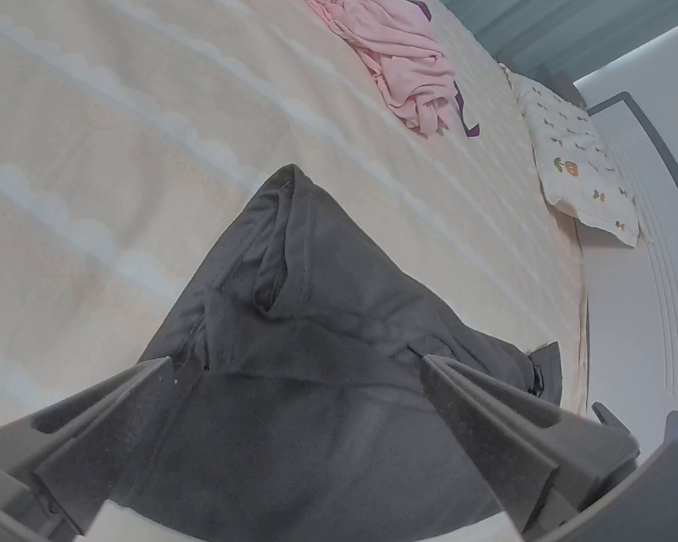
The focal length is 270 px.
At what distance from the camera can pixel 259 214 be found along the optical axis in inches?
5.63

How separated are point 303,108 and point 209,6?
12.9 cm

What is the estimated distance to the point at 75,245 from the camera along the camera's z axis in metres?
0.092

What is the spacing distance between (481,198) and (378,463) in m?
0.334

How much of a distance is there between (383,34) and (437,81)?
0.077 metres

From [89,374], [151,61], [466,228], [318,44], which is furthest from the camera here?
[466,228]

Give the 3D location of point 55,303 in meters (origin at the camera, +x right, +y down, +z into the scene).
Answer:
(-0.125, 0.020, 0.085)

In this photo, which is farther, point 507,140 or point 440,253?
point 507,140

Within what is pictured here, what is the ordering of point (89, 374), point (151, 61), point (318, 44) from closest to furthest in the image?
point (89, 374)
point (151, 61)
point (318, 44)

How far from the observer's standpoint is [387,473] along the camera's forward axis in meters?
0.165

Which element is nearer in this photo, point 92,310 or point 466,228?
point 92,310

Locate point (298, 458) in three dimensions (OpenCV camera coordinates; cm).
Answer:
(-1.8, 10.1, 13.3)

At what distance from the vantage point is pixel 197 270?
12.8cm

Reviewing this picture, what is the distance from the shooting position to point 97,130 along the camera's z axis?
9.8 cm

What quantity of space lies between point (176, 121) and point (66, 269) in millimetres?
102

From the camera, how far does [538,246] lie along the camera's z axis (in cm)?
48.5

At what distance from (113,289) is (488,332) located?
0.341 m

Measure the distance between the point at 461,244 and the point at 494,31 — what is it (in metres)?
1.458

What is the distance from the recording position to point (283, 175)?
15.7 centimetres

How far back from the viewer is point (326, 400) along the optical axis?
0.149 metres

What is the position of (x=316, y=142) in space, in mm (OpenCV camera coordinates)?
(-15, -95, 189)

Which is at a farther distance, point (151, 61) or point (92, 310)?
point (151, 61)

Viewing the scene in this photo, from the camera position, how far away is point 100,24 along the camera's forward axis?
9.3 centimetres
